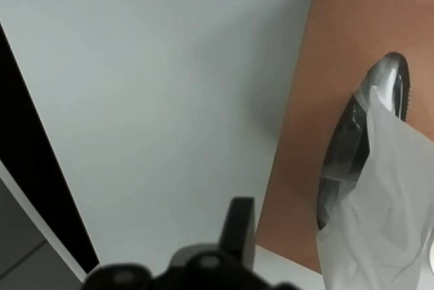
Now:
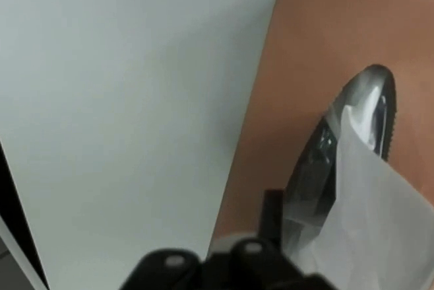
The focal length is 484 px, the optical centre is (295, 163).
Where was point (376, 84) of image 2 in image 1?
[393, 66]
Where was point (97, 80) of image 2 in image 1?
[137, 77]
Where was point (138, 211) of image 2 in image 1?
[181, 188]
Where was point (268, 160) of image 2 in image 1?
[309, 132]
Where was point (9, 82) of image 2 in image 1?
[55, 85]
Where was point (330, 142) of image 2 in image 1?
[360, 114]
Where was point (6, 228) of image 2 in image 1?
[43, 219]
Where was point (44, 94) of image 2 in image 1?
[89, 93]
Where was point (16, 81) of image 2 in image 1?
[62, 84]
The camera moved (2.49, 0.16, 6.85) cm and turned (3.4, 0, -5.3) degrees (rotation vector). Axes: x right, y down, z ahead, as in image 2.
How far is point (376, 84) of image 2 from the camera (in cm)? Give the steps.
Match in image 1: (393, 66)
Lens distortion: small
With the camera's turn undone = (393, 66) rotated by (-3.4, 0, 5.3) degrees = (399, 105)
Shift in x = 399 - 376 = 23 px
Pixels from centre = 399 - 295 = 104 px
Depth = (focal length * move right - pixels from centre * move ahead) / shift = (484 * 2.49 - 104 * 6.85) / 23 = (1205.16 - 712.4) / 23 = 492.76 / 23 = 21.4 cm
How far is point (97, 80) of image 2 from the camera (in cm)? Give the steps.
Match in image 1: (137, 77)
Lens distortion: small
With the camera's turn undone = (137, 77) rotated by (-3.4, 0, 5.3) degrees = (146, 92)
Shift in x = 146 - 97 = 49 px
Pixels from centre = 146 - 295 = -149 px
Depth = (focal length * move right - pixels from centre * move ahead) / shift = (484 * 2.49 - (-149) * 6.85) / 49 = (1205.16 - (-1020.65)) / 49 = 2225.81 / 49 = 45.4 cm
